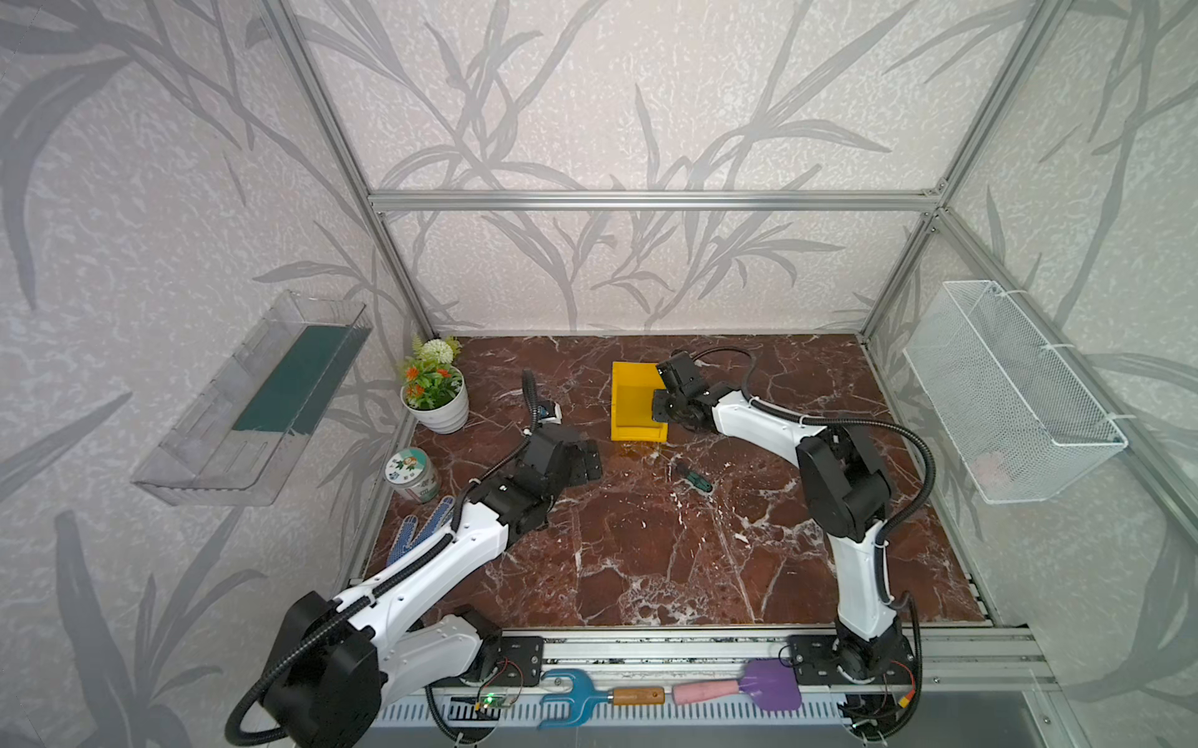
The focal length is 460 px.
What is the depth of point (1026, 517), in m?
0.80
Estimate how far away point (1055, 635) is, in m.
0.74
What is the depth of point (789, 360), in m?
1.18
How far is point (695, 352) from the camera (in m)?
1.20
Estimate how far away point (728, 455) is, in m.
1.01
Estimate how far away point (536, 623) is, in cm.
79.4
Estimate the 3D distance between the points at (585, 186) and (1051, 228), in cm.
82.3
